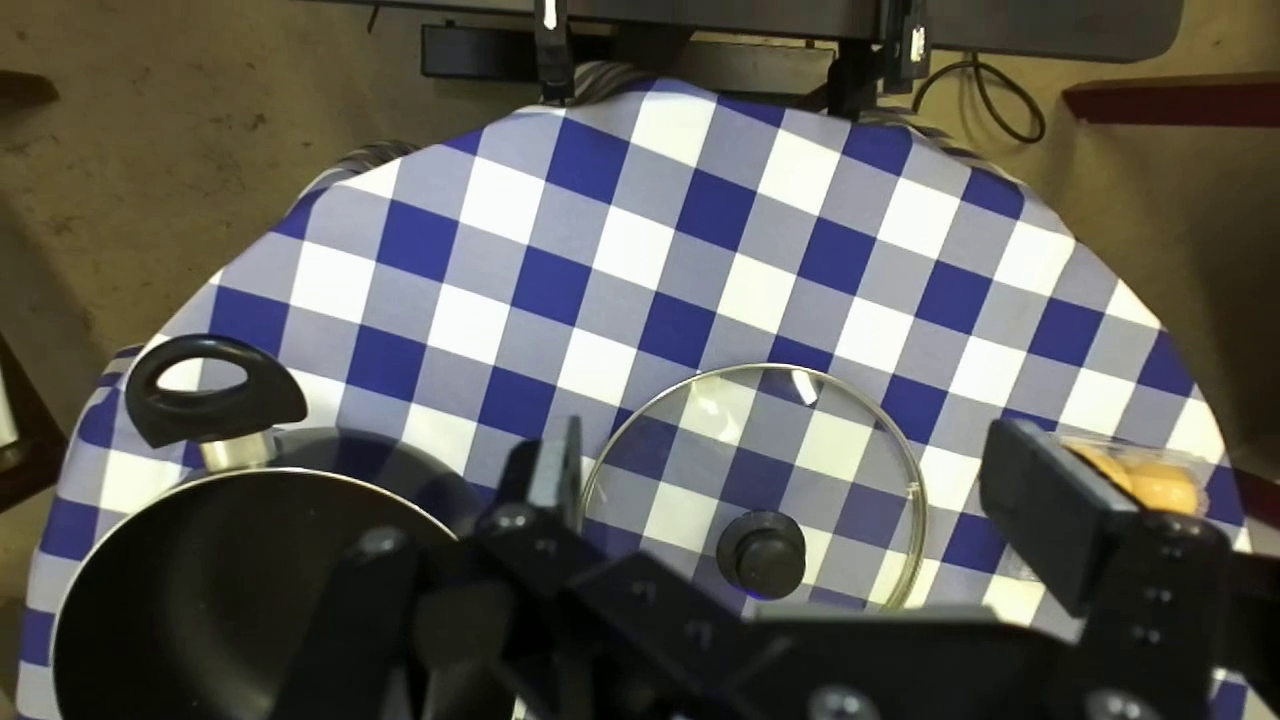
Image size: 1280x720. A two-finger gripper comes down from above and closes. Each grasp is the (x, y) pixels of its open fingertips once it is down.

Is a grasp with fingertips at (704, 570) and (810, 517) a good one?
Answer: Yes

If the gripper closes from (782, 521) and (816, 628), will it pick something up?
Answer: No

